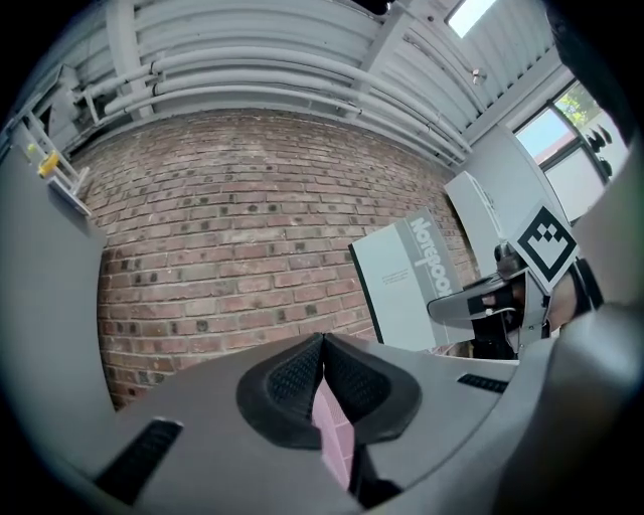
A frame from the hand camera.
Tell me the distance from the camera to the spot at 315,236. Answer in millimeters. Format: JSON -> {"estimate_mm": 611}
How far into the scene is the notebook @ 412,281, counting from the camera? Answer in millimeters. Format: JSON -> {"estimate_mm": 199}
At what distance from the camera does the spot at 374,294 appear? Answer in millimeters. Format: JSON -> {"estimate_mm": 233}
How far is the spot at 328,277 from me, looking through this camera? Answer in millimeters. Format: JSON -> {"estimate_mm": 574}
how far behind the spot at 372,356, depth-wise, is the spot at 256,176? Answer in millimeters. Format: JSON -> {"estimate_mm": 544}
depth from camera for the spot at 286,124
Answer in millimeters. Format: JSON -> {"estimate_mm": 825}
Work out how far the spot at 393,139 is from the camera's viewpoint. Answer in millimeters. Format: JSON -> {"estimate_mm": 1302}
how far between the spot at 393,139 and the spot at 256,176
Answer in millimeters. Format: JSON -> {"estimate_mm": 1566}
